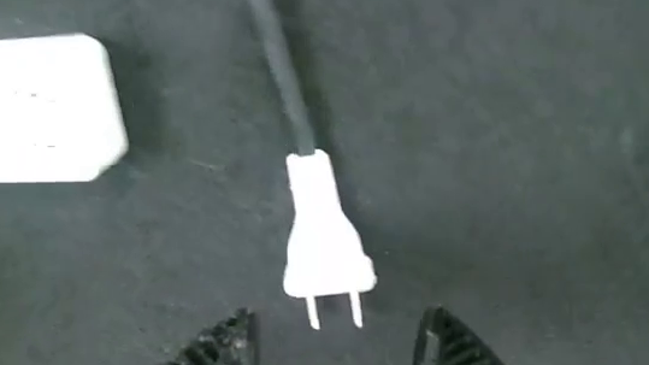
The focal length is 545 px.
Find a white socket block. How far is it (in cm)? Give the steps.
Location: (18, 107)
Edge pixels: (24, 39), (24, 182)
Span in the image = 182 - 39 = 143 px
True span ~ 3.3 cm
Distance from the camera = focal length * true span / span in the image = 545 * 3.3 / 143 = 12.6 cm
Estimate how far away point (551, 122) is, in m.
0.134
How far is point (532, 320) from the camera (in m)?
0.165
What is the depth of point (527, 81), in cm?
13.0
